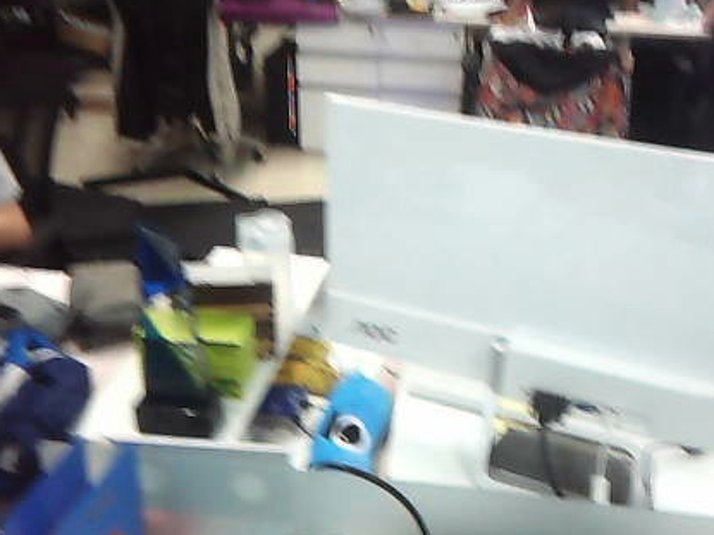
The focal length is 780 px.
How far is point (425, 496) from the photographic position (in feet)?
2.520

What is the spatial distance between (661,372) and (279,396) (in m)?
0.516

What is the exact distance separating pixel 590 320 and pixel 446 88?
3.223 meters

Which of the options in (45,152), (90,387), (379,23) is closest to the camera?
(90,387)

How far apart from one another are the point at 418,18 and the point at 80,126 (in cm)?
184.8

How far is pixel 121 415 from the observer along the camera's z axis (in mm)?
1066

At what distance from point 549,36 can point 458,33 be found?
1.007 meters

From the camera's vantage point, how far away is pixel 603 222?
785 millimetres

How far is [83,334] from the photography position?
1251mm

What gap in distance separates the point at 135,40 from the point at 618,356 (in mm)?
2974

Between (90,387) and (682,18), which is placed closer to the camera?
(90,387)

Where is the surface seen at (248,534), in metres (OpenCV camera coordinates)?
(-0.112, 0.276, 0.828)

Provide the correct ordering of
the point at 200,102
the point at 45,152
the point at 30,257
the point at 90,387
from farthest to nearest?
the point at 200,102 > the point at 45,152 > the point at 30,257 > the point at 90,387

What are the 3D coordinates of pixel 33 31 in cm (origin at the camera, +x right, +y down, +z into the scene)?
(-94.8, -69.4, 233.1)

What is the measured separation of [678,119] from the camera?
140.65 inches

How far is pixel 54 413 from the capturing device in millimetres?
978

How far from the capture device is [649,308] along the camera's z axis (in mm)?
802

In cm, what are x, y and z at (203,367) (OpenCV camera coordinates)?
(-18.7, 12.2, 97.3)

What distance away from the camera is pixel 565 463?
0.839 m

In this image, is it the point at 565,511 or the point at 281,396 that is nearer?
the point at 565,511

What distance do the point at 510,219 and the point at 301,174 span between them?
317.0 centimetres

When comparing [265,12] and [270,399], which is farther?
[265,12]

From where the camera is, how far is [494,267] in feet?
2.800
